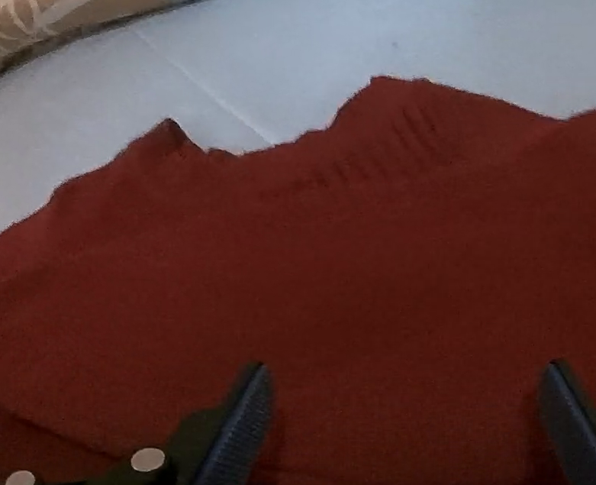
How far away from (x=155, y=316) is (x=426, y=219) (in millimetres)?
122

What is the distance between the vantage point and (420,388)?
13.3 cm

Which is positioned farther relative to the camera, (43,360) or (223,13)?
(223,13)

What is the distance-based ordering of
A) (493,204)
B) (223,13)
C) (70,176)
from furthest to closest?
(223,13) > (70,176) > (493,204)

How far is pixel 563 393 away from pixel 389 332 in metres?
0.07

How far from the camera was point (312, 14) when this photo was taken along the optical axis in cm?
38.4

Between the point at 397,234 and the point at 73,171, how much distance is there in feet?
0.94

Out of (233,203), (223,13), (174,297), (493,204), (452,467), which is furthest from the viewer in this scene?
(223,13)

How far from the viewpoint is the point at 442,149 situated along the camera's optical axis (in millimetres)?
207

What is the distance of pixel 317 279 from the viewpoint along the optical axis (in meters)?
0.18

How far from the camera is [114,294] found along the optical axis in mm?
219

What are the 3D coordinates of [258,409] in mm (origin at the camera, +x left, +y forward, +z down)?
(11, 110, 40)

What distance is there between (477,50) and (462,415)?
24.1 cm

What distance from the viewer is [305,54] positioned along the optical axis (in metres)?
0.34

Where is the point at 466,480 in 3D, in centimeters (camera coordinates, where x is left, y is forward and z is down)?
(-4.4, 11.2, 6.6)

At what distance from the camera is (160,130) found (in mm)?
301

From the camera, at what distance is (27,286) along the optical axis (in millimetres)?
257

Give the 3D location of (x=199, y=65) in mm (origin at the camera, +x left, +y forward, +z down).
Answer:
(91, 388, -152)

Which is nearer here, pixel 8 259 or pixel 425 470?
pixel 425 470

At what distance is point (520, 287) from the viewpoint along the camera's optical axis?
0.465ft

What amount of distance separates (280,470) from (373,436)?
3.1cm

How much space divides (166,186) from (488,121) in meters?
0.18

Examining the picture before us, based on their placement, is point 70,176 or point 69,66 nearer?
point 70,176
